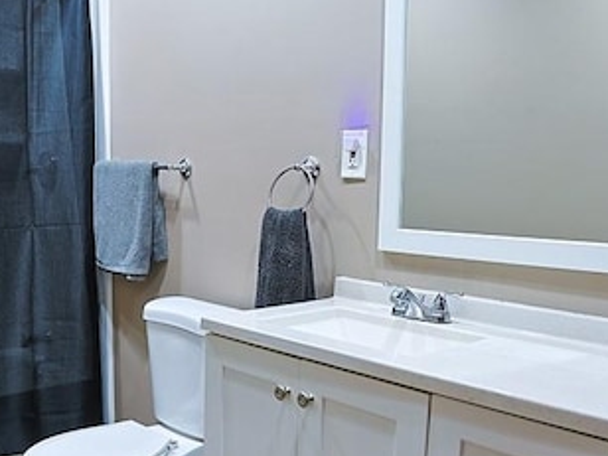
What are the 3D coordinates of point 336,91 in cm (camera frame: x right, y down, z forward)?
(8, -36, 188)

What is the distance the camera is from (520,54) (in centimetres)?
159

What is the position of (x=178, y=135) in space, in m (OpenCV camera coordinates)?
(-0.43, -0.31, 2.36)

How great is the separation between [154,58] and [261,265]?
3.11 feet

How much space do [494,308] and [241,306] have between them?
87cm

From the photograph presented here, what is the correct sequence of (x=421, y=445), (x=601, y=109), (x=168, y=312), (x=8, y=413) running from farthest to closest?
1. (x=8, y=413)
2. (x=168, y=312)
3. (x=601, y=109)
4. (x=421, y=445)

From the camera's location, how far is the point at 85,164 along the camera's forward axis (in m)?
2.65

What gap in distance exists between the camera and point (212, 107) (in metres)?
2.23

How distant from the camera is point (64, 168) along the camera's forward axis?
2.60 metres

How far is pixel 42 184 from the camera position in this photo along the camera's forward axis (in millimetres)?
2559

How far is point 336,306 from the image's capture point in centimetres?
181

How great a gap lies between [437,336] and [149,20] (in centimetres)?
156

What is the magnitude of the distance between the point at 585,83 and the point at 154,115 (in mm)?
1479

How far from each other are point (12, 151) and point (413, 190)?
154 cm

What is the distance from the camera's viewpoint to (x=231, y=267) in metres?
2.21

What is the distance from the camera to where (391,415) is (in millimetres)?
1233

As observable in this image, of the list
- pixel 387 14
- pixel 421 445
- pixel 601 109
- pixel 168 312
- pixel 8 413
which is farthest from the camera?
pixel 8 413

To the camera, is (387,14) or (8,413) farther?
(8,413)

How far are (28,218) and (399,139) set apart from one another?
4.89 ft

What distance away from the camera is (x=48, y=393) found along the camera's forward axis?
101 inches

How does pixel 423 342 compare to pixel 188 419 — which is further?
pixel 188 419

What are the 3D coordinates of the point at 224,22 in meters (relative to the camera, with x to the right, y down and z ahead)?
(-0.25, -0.63, 2.18)

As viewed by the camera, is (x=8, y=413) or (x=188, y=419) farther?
(x=8, y=413)
